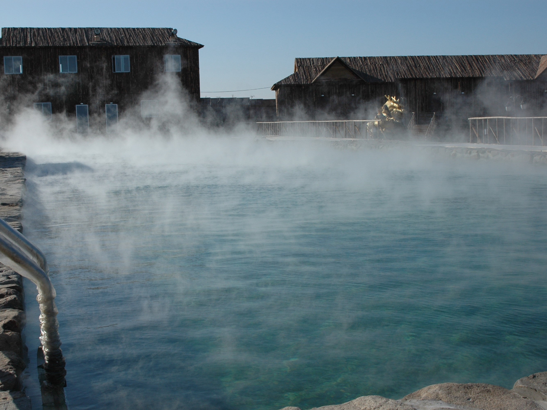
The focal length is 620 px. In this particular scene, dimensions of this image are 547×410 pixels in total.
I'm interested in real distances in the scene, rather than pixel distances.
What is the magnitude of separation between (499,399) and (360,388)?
2.61ft

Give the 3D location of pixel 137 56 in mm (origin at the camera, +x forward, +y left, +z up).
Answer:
(29884, 6600, 7214)

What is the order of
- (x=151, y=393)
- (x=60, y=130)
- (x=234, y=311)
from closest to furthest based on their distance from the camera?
(x=151, y=393) < (x=234, y=311) < (x=60, y=130)

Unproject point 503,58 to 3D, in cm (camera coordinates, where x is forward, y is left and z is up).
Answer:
(3994, -1496, 956)

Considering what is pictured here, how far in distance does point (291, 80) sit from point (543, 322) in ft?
117

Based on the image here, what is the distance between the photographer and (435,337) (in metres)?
3.87

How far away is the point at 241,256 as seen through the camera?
19.6ft

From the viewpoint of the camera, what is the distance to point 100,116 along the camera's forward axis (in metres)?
29.5

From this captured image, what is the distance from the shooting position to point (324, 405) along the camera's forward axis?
2943 millimetres

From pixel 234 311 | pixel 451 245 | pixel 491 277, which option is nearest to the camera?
pixel 234 311

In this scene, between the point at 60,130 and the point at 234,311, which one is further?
the point at 60,130

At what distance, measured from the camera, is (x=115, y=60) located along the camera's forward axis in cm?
2982

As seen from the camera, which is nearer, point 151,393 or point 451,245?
point 151,393

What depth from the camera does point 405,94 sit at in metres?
38.1

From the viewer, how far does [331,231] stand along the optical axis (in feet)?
23.8

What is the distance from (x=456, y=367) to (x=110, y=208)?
6.88 metres

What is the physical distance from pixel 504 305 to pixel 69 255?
399 cm

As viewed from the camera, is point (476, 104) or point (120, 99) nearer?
point (120, 99)

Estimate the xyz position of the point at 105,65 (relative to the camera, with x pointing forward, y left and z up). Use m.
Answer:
(29.73, 8.09, 6.71)

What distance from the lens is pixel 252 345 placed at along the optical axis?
3.79 meters

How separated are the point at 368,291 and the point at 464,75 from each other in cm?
3607

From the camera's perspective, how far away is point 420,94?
38.0 metres

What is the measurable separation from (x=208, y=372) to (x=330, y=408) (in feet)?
3.28
